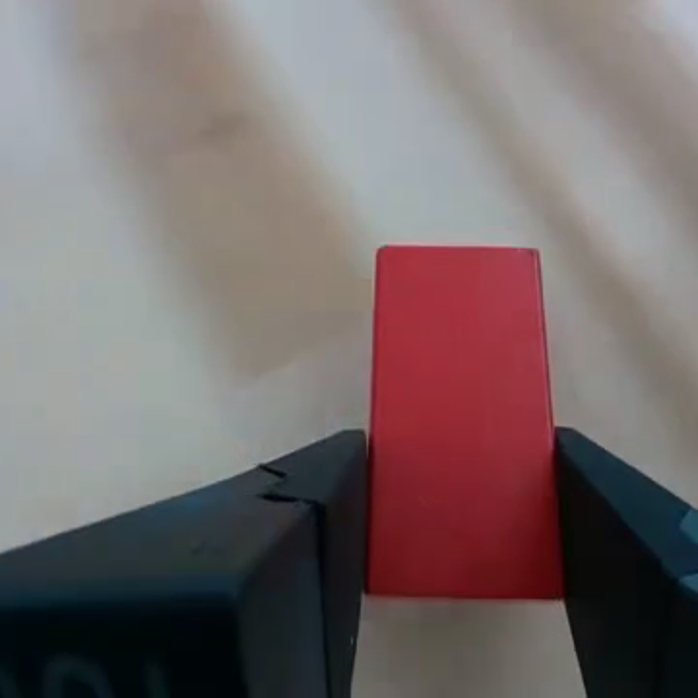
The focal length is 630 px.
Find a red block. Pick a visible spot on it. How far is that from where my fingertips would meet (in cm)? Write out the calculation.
Where the fingertips would meet: pixel (452, 464), depth ≈ 11.0 cm
Red block: pixel (462, 472), depth ≈ 9.5 cm
Ahead = object depth - fingertip depth = 9.5 - 11.0 = -1.5 cm
Right of the fingertips ≈ 0.0 cm
Down from the fingertips ≈ -0.1 cm
Total distance = sqrt(ahead^2 + right^2 + down^2) = sqrt((-1.5)^2 + 0.0^2 + (-0.1)^2) = 1.5 cm
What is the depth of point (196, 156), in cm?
14.8
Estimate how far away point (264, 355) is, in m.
0.133
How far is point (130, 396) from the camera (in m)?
0.133
